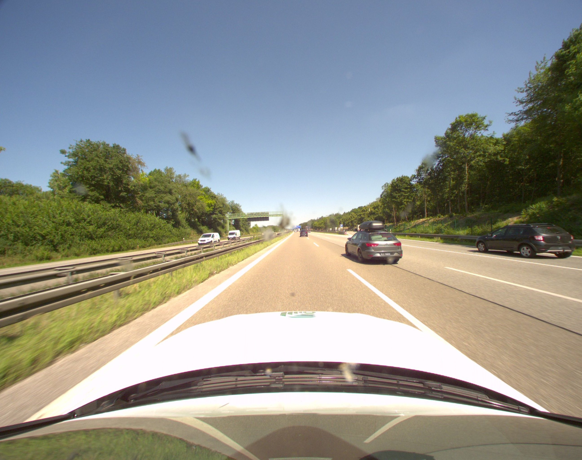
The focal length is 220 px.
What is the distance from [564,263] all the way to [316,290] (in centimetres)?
1079

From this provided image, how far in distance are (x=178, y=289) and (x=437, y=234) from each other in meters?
31.1

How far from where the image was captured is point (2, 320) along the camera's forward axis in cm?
266

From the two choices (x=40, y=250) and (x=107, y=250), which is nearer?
(x=40, y=250)

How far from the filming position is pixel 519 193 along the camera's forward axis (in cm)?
4310

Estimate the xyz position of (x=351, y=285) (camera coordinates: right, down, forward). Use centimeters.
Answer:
(157, 157, 609)

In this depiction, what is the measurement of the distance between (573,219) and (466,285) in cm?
1852

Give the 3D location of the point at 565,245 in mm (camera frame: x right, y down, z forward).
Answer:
(11230, 686, 9059)

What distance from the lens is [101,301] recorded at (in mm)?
4545

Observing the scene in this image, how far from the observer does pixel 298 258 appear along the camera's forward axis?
1220 centimetres

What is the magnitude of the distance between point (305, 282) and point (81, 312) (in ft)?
16.3

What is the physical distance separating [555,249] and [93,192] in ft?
162

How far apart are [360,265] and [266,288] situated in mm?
5077

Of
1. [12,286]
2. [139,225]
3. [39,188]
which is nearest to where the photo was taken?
[12,286]

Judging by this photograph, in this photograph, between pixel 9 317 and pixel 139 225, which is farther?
pixel 139 225

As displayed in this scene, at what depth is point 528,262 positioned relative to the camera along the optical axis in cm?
945

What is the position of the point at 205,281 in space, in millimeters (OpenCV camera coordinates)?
(-2803, 1618, 6794)

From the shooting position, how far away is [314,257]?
12.8 m

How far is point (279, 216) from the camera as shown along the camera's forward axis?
79543mm

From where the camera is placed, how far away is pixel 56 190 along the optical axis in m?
56.7

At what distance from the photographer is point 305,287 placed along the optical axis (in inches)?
230

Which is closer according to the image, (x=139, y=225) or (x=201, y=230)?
(x=139, y=225)

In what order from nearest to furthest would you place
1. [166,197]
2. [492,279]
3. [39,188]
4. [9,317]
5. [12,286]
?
[9,317] → [12,286] → [492,279] → [166,197] → [39,188]
